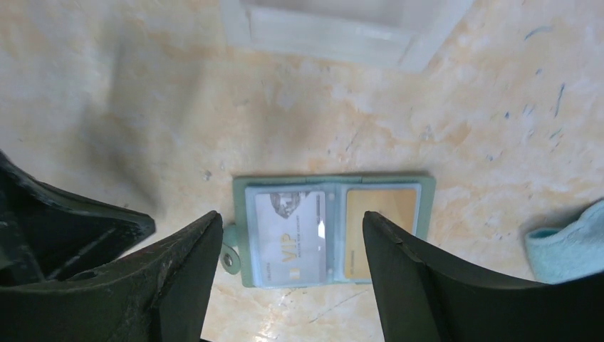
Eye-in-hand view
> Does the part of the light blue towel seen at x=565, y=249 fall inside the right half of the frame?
yes
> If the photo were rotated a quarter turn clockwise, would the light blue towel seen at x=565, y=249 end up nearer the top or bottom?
bottom
